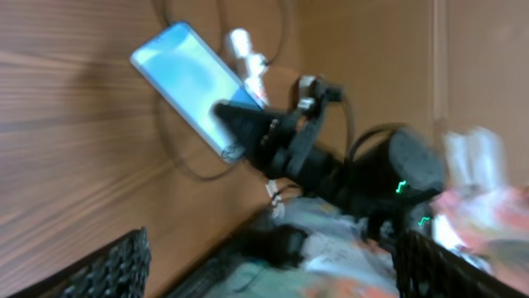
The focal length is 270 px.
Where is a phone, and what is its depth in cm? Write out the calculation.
Location: (175, 60)
Endpoints: (178, 113), (228, 66)
Size in pixels = sqrt((228 - 178)^2 + (113 - 66)^2) = 69 px
Actual size ≈ 7.6 cm
Depth = focal length * actual size / size in pixels = 270 * 7.6 / 69 = 29.7 cm
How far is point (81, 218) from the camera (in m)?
0.332
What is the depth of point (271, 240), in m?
0.537
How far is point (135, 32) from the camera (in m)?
0.404
